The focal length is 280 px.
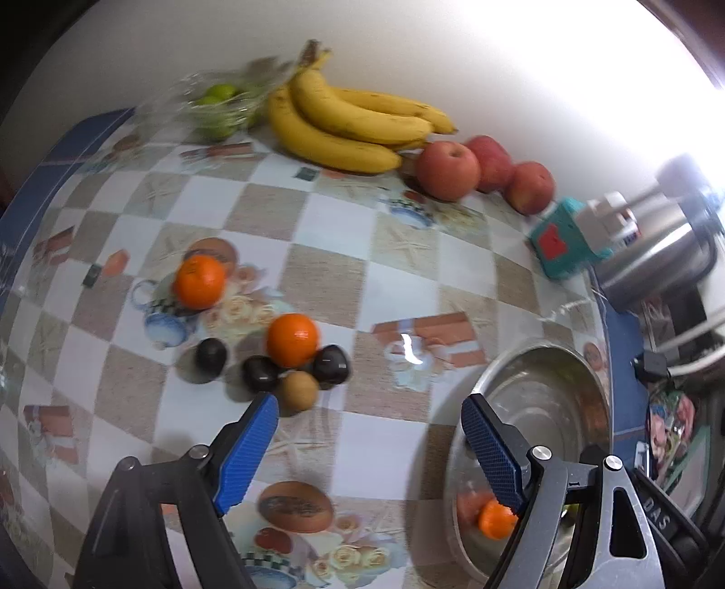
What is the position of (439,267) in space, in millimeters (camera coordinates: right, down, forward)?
(68, -48, 250)

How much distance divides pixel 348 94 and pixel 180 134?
0.23m

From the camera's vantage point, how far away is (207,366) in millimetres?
156

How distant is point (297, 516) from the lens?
151 mm

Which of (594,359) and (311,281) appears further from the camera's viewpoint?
(594,359)

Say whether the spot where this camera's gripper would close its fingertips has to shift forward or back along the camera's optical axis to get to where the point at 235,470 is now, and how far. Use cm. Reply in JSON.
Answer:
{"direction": "back", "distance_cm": 6.0}

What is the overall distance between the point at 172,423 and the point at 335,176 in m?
0.27

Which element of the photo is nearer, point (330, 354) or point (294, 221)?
point (330, 354)

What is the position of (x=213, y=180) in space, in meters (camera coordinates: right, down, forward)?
(-0.156, -0.140, 0.226)

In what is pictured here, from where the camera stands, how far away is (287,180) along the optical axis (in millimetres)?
245

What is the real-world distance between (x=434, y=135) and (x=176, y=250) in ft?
1.12

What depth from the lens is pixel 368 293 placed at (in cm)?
22.3

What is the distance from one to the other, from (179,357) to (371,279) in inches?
6.47

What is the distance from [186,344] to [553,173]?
543mm

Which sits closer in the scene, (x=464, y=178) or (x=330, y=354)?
(x=330, y=354)

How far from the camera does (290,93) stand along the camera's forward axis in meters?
0.22

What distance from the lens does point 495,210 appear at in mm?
317

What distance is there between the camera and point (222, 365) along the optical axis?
0.16 meters

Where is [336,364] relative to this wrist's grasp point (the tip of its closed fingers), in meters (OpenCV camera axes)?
(-0.020, -0.005, 0.048)

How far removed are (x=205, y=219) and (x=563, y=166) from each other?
0.51 metres

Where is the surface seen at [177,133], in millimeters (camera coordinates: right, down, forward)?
(-253, -248, 244)

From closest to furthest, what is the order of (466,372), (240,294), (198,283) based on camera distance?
(198,283) → (240,294) → (466,372)

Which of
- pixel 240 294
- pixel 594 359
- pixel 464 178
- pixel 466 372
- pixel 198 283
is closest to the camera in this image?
pixel 198 283

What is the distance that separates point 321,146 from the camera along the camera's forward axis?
9.61 inches

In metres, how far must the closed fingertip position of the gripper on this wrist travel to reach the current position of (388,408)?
0.07

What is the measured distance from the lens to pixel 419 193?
28.7 centimetres

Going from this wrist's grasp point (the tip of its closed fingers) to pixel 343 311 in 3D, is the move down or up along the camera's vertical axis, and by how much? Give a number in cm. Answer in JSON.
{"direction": "up", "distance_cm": 4.0}
